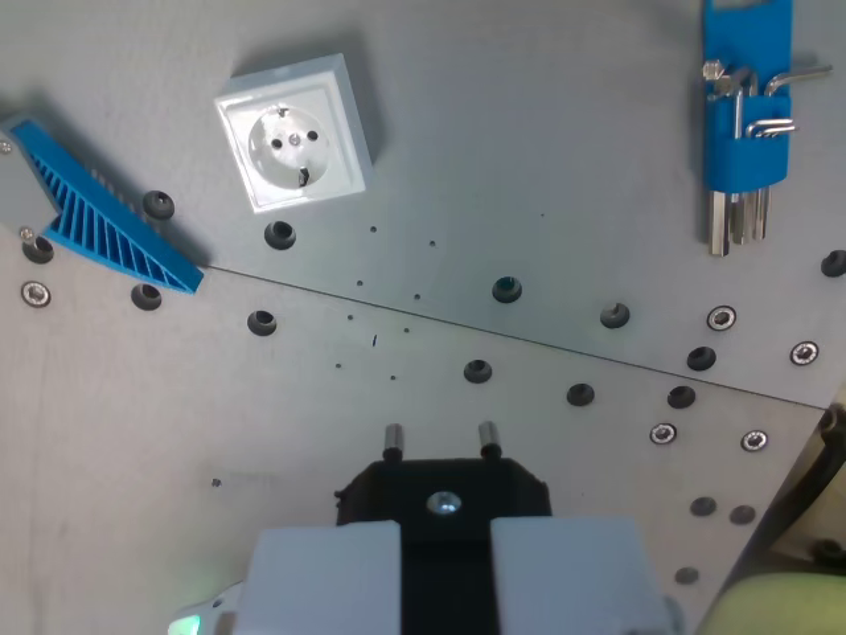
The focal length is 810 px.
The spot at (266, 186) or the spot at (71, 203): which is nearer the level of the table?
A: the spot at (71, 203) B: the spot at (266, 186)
A
